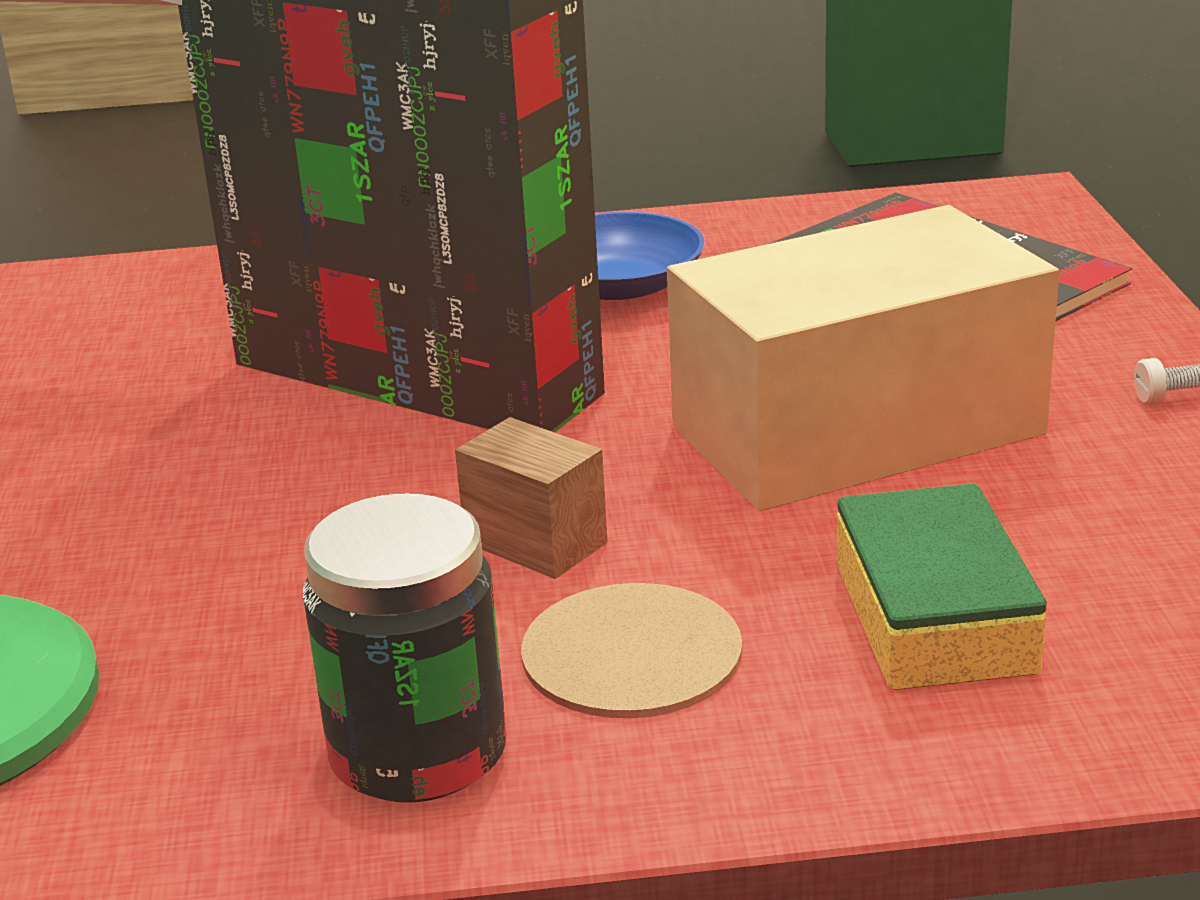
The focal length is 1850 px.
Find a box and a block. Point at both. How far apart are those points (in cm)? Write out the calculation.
Box: pixel (860, 353), depth ~ 84.9 cm
Block: pixel (534, 495), depth ~ 81.0 cm
Gap across the image ~ 16.1 cm
Depth gap = 84.9 - 81.0 = 3.9 cm
Straight-line distance = sqrt(gap across the image**2 + depth gap**2) = sqrt(16.1**2 + 3.9**2) = 16.6 cm
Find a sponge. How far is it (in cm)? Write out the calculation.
Pixel: (939, 587)
Edges: (850, 595), (1031, 575)
Apparent span = sqrt((1031 - 850)**2 + (595 - 575)**2) = 182 px
Actual span ~ 7.8 cm
Depth = focal length * actual span / apparent span = 1850 * 7.8 / 182 = 79.3 cm
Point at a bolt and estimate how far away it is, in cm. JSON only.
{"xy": [1162, 380], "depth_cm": 92.6}
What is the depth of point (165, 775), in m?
0.72
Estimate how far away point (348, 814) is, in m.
0.69
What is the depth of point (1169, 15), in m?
3.97
